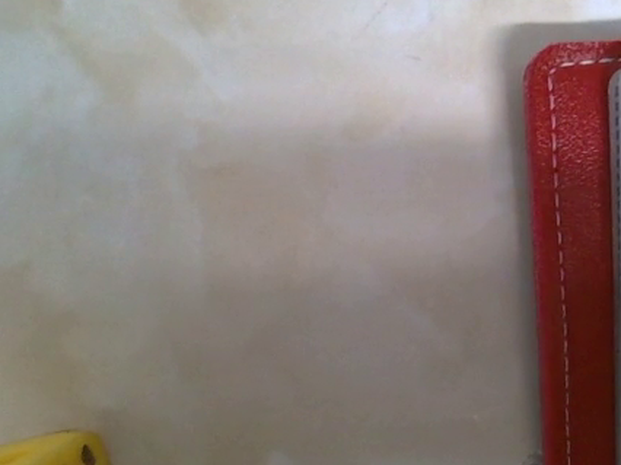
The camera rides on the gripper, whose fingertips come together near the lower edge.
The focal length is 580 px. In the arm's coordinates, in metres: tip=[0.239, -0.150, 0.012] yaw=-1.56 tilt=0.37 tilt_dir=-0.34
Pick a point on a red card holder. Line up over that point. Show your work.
Red card holder: pixel (570, 75)
Where the gripper would land: (385, 450)
Offset right in the image: about 0.027 m
Offset up in the image: about 0.062 m
Image right, in the arm's axes = (cos(yaw), sin(yaw)) = (cos(-1.56), sin(-1.56)) = (0.011, -1.000)
Image up, in the arm's axes = (-sin(yaw), cos(yaw)) = (1.000, 0.011)
Move = offset right * image right + offset up * image up = 0.027 * (0.011, -1.000) + 0.062 * (1.000, 0.011) = (0.062, -0.026) m
Target = tip + move = (0.239, -0.150) + (0.062, -0.026) = (0.301, -0.176) m
Distance to move = sqrt(0.062^2 + (-0.026)^2) = 0.067 m
Lined up already (within 0.02 m)? 0.067 >= 0.02, so no
